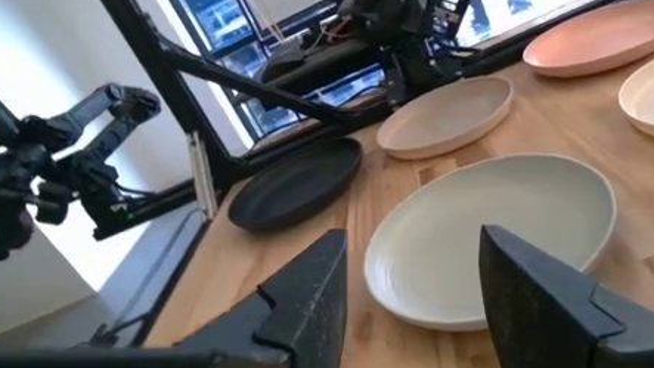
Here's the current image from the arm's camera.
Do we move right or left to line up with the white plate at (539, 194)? Right.
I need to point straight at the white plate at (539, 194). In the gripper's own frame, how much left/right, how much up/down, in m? Right: 0.137 metres, down: 0.115 metres.
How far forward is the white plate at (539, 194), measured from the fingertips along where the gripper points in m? 0.288 metres.
